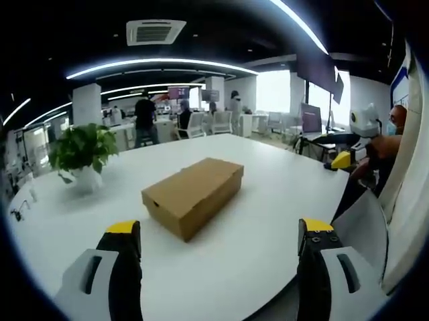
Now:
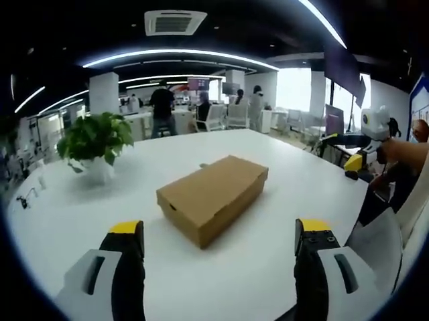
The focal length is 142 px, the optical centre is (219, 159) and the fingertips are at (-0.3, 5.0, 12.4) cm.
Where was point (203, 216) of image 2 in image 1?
[183, 209]
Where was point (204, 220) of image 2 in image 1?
[184, 212]
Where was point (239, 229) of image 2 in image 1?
[220, 223]
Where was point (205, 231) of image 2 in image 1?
[186, 223]
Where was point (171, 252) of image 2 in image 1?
[158, 247]
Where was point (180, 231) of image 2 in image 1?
[165, 227]
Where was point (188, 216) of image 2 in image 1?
[170, 209]
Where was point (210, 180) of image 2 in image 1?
[189, 179]
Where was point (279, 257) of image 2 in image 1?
[262, 248]
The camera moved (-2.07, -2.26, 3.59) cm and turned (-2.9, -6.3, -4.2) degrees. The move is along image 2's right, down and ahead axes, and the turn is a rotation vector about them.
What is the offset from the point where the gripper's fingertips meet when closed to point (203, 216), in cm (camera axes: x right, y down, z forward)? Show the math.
Same point in image 1: (183, 209)
Lens distortion: small
Without the rotation = (183, 209) rotated by (2.9, 6.3, 4.2) degrees = (197, 198)
Parallax in y = 198 - 216 = -18 px
Pixels from centre = 198 - 159 = 39 px
Depth = (focal length * move down - pixels from centre * move ahead) / parallax = (142 * (-2.26) - 39 * 3.59) / (-18) = (-320.92 - 140.01) / (-18) = -460.93 / (-18) = 25.6 cm
Right of the camera: about -3.1 cm
Down from the camera: about 10.9 cm
From the fingertips = (right, down, depth) - fingertips = (-3.1, 10.9, 25.6) - (-0.3, 5.0, 12.4) = (-2.8, 5.9, 13.2) cm
Is that point where the fingertips would close? no
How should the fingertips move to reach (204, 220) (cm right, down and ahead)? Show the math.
Same point in image 1: (184, 212)
Lens distortion: small
Without the rotation = (184, 212) rotated by (2.9, 6.3, 4.2) degrees = (197, 201)
Parallax in y = 201 - 220 = -19 px
Pixels from centre = 201 - 159 = 42 px
Depth = (focal length * move down - pixels from centre * move ahead) / parallax = (142 * (-2.26) - 42 * 3.59) / (-19) = (-320.92 - 150.78) / (-19) = -471.7 / (-19) = 24.8 cm
Right of the camera: about -2.8 cm
Down from the camera: about 11.5 cm
From the fingertips = (right, down, depth) - fingertips = (-2.8, 11.5, 24.8) - (-0.3, 5.0, 12.4) = (-2.5, 6.5, 12.4) cm
Is that point where the fingertips would close? no
